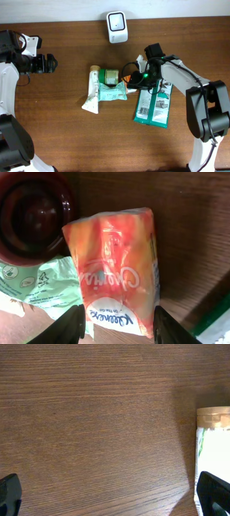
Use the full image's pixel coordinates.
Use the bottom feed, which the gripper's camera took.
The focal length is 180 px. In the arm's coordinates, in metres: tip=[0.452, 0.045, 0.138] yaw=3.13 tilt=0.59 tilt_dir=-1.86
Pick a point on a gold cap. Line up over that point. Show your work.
Gold cap: at (215, 417)
Spot straight below the gripper: (89, 455)
Error right in the picture ≈ 0.164 m
Error up in the picture ≈ 0.052 m
Picture right, in the arm's axes = (cos(yaw), sin(yaw)) = (cos(3.13), sin(3.13)) = (-1.000, 0.012)
Picture up, in the arm's axes = (-sin(yaw), cos(yaw)) = (-0.012, -1.000)
Move = error right · picture right + error up · picture up = 0.164 · (-1.000, 0.012) + 0.052 · (-0.012, -1.000) = (-0.165, -0.050) m
Goal = tip + move = (0.452, 0.045) + (-0.165, -0.050) = (0.287, -0.005) m
Length of the move = √((-0.165)² + (-0.050)²) = 0.172 m
Lined up before the move (within 0.02 m)? 0.172 ≥ 0.02, so no
